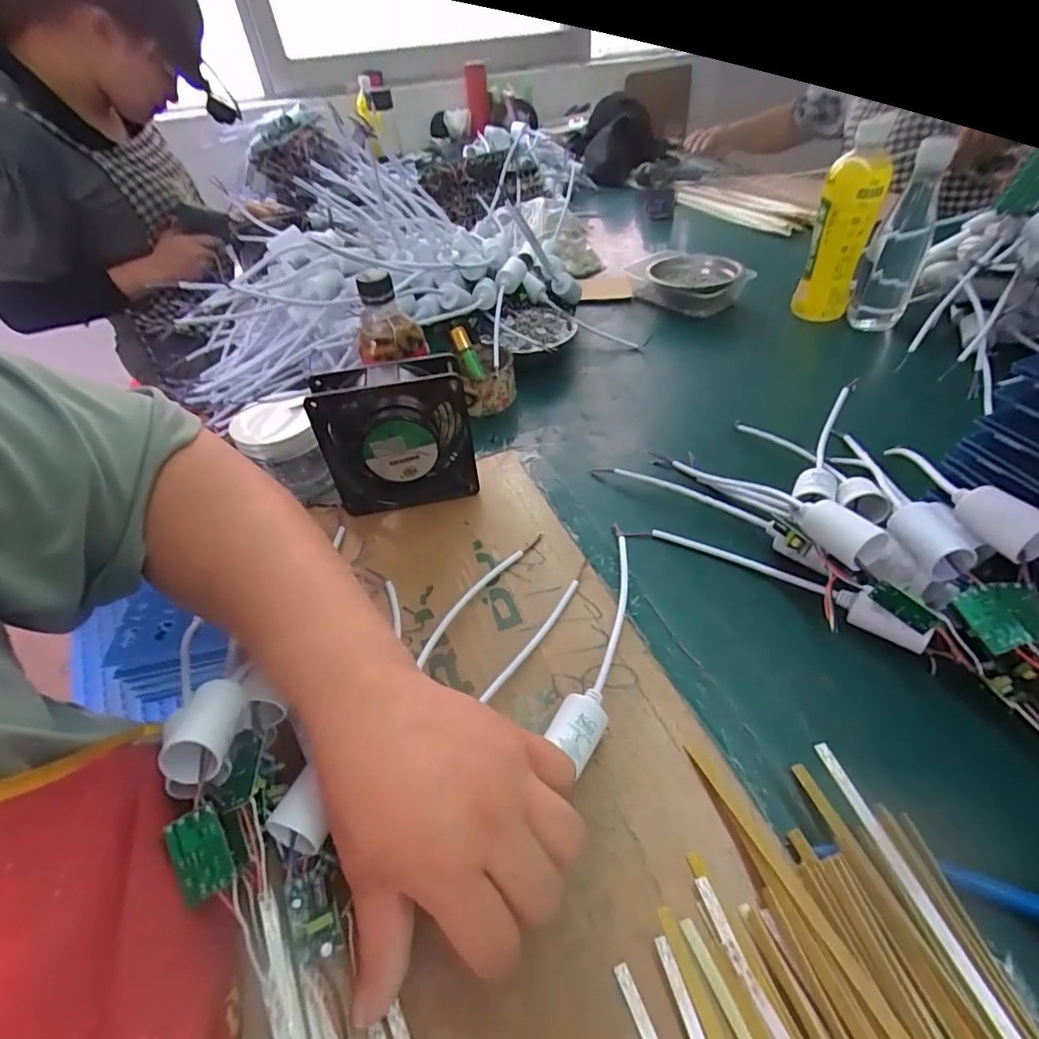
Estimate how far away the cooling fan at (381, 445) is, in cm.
44.8
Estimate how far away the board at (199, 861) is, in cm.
23.5
